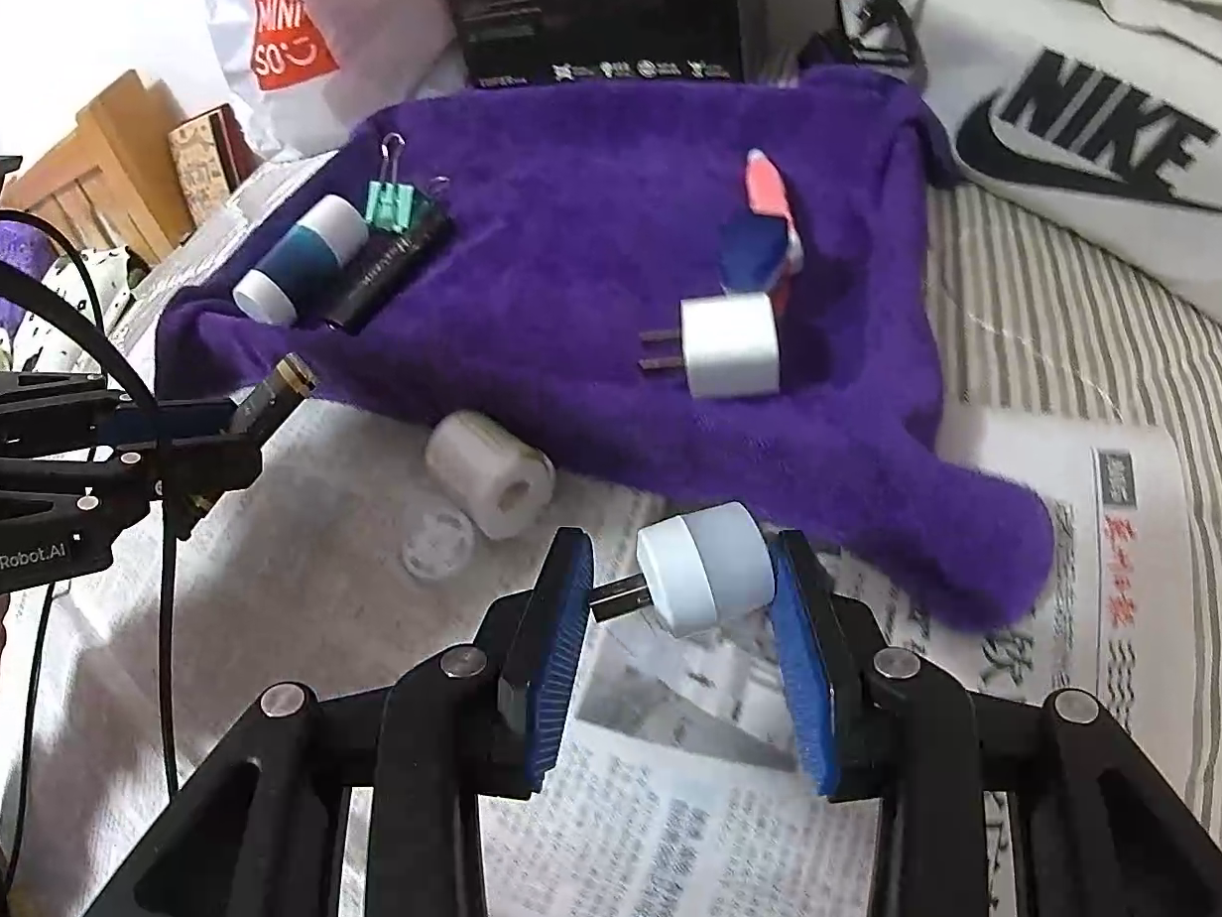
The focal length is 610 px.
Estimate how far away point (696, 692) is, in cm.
14.8
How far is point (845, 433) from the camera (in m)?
0.147
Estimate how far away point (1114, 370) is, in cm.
19.4
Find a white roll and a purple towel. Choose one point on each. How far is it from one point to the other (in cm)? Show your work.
White roll: pixel (499, 479), depth ≈ 16.8 cm
Purple towel: pixel (593, 197), depth ≈ 29.0 cm
Gap in the image plane ≈ 12.2 cm
Depth gap = 29.0 − 16.8 = 12.2 cm
Distance = √(gap in the image plane² + depth gap²) = √(12.2² + 12.2²) = 17.3 cm
